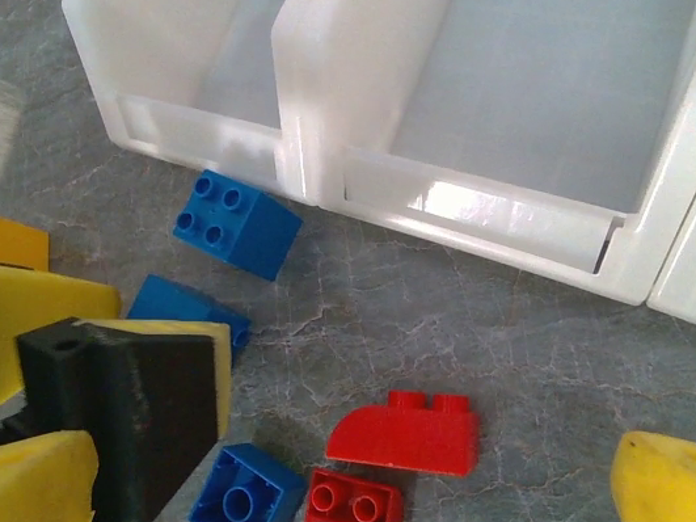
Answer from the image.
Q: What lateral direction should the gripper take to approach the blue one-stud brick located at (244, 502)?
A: left
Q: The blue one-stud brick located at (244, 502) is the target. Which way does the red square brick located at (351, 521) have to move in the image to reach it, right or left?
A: left
